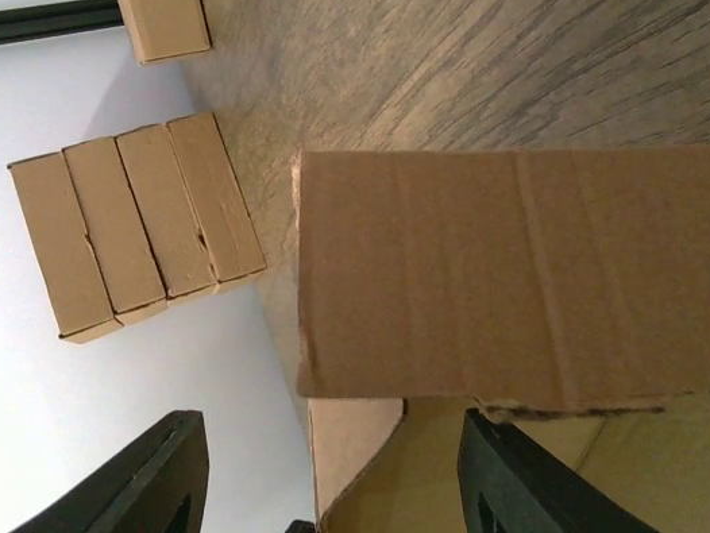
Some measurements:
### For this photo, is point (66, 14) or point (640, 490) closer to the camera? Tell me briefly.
Point (640, 490) is the nearer one.

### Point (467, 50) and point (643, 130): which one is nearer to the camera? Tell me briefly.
Pretty sure it's point (643, 130).

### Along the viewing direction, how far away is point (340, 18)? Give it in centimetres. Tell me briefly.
Point (340, 18) sits about 24.1 cm away.

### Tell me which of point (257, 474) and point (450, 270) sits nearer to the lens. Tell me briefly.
Pretty sure it's point (450, 270).

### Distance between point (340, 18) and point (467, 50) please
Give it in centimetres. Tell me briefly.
Just about 9.4 cm.

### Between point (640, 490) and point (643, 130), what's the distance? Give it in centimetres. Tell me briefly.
10.7 cm

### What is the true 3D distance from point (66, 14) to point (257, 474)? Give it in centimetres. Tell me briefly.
It comes to 65.9 cm.

